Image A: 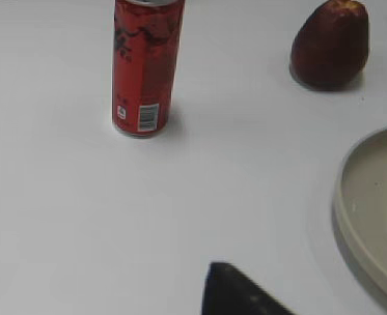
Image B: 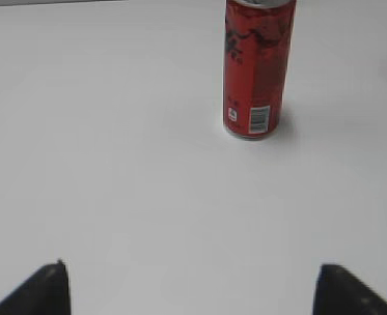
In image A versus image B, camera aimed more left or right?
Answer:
Right.
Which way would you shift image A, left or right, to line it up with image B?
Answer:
Right.
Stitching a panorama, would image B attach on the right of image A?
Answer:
No.
